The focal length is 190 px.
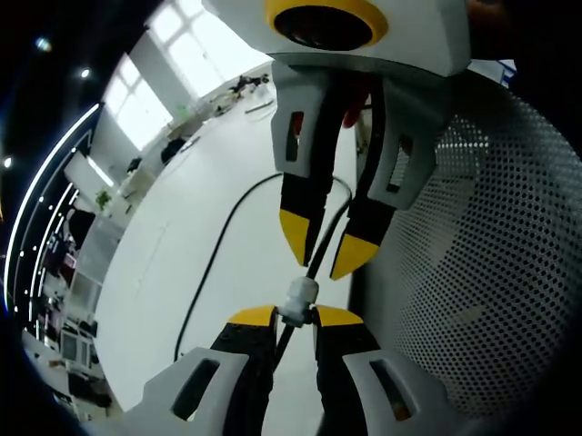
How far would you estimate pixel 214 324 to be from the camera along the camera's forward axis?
270 millimetres

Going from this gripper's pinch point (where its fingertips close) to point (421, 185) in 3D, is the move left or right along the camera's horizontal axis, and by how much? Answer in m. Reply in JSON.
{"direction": "right", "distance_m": 0.050}

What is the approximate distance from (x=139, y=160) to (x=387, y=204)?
13.338ft

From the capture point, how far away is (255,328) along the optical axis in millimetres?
79

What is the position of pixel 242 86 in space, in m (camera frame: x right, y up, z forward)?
(-0.445, 1.146, 1.320)

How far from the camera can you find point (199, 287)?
328 millimetres

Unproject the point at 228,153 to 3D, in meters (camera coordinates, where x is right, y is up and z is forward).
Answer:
(-0.237, 0.239, 0.639)

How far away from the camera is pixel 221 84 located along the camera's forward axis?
1.996 m

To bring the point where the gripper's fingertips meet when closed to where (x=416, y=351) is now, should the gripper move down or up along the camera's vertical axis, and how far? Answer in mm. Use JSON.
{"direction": "down", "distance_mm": 93}

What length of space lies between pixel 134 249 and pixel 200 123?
7.555 ft

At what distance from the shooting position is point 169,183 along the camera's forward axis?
794 mm

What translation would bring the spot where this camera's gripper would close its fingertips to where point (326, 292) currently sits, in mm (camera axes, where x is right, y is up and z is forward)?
(40, -38, 123)

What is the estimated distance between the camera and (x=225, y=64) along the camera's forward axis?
69.11 inches

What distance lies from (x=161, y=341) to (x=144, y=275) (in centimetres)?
25.5

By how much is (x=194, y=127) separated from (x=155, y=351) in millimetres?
2840

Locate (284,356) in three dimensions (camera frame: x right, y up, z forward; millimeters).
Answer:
(-13, -179, 205)

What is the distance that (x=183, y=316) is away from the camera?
0.994 feet

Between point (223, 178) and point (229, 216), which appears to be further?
point (223, 178)

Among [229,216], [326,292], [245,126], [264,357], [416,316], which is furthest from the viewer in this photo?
[245,126]

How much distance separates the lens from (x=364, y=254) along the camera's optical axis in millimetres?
97

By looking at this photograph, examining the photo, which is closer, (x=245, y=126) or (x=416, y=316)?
(x=416, y=316)

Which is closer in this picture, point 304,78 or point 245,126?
point 304,78

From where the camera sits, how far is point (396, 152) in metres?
0.066

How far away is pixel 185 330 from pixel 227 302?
0.401ft

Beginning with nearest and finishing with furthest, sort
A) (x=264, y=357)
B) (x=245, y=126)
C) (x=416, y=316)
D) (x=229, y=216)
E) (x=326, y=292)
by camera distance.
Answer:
(x=264, y=357)
(x=416, y=316)
(x=326, y=292)
(x=229, y=216)
(x=245, y=126)

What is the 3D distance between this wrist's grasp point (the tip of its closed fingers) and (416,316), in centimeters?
16.3

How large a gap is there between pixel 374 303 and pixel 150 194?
1154mm
